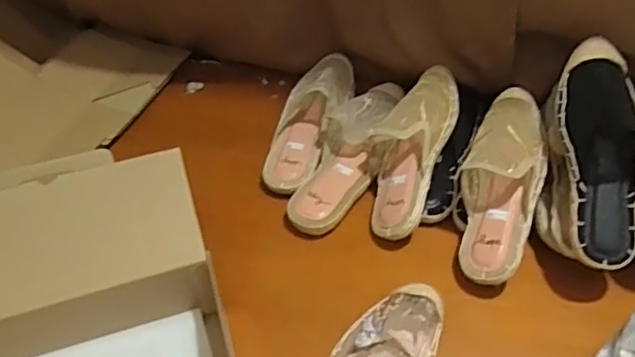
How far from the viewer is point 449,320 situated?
613mm

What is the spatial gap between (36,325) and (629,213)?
24.03 inches

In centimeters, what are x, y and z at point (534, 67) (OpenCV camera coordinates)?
(28.7, -14.6, 74.6)

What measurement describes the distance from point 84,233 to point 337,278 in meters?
0.28

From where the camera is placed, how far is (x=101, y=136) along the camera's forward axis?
0.82 m

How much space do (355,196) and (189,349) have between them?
0.887 ft

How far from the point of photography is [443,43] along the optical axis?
768mm

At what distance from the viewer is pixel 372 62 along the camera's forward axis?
85.3cm

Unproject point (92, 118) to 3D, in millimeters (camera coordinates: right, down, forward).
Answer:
(-333, -89, 836)

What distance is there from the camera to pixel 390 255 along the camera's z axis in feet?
2.21

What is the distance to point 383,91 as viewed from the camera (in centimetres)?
79.7

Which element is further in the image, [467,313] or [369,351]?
[467,313]

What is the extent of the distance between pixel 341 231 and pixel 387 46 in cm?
29.1

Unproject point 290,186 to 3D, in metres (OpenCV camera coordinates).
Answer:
(-0.034, 0.011, 0.728)

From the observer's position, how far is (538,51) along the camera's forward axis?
29.21 inches

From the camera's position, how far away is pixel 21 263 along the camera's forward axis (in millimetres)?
550

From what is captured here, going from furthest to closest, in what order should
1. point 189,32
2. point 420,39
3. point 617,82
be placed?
point 189,32
point 420,39
point 617,82

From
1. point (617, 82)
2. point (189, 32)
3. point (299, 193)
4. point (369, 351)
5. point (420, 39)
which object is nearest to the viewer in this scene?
point (369, 351)

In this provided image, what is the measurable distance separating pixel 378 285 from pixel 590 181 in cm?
25.4

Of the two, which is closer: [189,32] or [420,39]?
[420,39]

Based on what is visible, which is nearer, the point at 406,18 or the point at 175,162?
the point at 175,162

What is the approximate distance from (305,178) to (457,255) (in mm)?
214

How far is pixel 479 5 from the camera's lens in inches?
26.98
